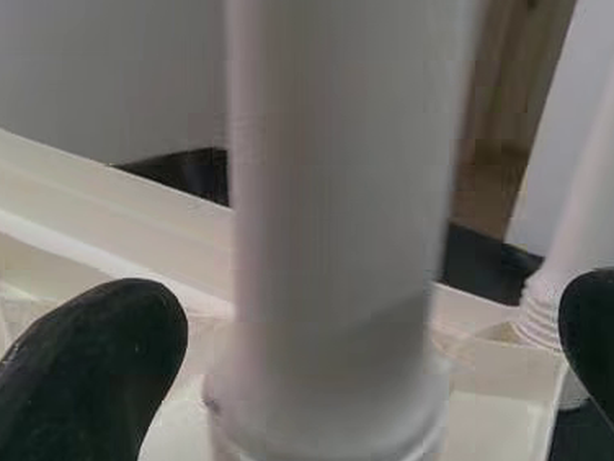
Find the distance between the spot at 605,273 and the camera. Report lengths in centimeters.
Answer: 9.5
What distance separates the spot at 123,344 from the camera, in centimeters?
Answer: 8.1
For this image, determine the depth of the spot at 270,167. Report lengths in centimeters.
Answer: 7.8
Find the distance between the spot at 62,391 and the camera. Report lengths in centimeters.
Answer: 6.8
distance from the spot at 123,344 to the spot at 126,388, in centimeters?
Answer: 0.5
Along the viewing direction, how far away is the spot at 134,378, in centimeters?
Answer: 8.3
Depth to the spot at 126,388, please. Report lengths in centimeters.
Answer: 8.0
